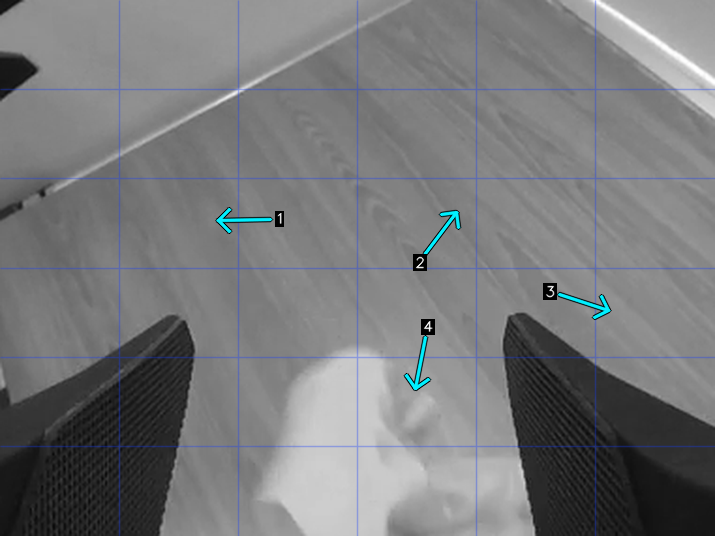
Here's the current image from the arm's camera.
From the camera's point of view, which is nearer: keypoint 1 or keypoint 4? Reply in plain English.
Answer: The closer one is keypoint 4.
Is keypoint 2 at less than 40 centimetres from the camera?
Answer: no
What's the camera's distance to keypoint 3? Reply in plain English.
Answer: Around 60.9 centimetres.
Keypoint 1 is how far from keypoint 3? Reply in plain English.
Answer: Around 38.8 centimetres, point to point.
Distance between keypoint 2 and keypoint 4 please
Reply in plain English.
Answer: Just about 18.0 centimetres.
